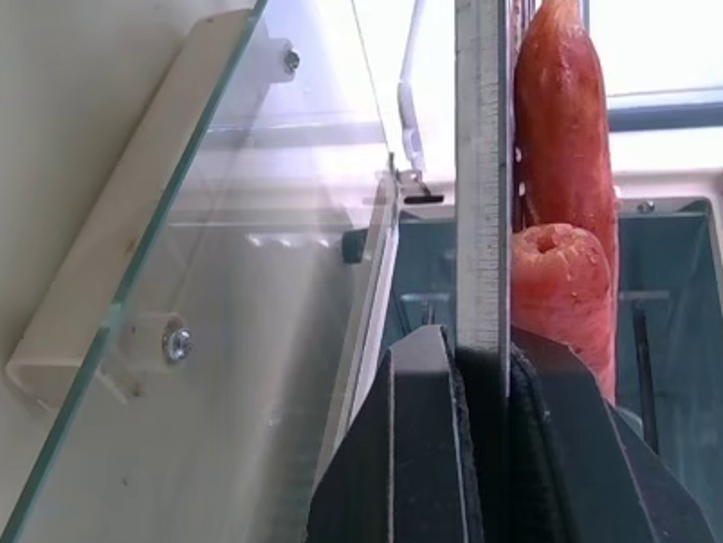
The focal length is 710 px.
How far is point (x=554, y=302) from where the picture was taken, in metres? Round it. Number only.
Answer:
0.10
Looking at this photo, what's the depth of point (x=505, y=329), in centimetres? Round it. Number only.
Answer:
8
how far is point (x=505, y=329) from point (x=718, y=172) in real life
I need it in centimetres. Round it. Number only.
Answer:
25
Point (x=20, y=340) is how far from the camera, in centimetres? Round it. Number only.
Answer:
17
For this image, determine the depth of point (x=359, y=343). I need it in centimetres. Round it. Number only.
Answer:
28
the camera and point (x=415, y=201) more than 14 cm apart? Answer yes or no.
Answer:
Yes.
